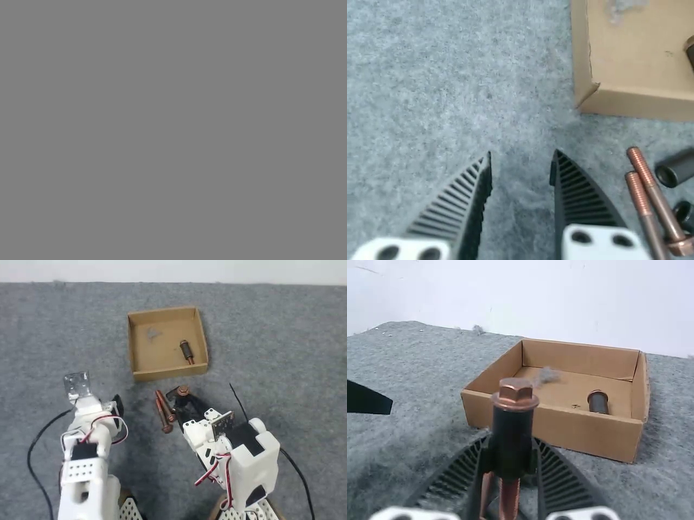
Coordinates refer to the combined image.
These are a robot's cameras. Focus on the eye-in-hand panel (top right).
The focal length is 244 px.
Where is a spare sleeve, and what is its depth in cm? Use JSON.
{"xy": [675, 169], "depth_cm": 17.0}
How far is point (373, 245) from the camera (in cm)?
7.0
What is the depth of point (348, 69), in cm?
18.4
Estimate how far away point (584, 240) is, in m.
0.076
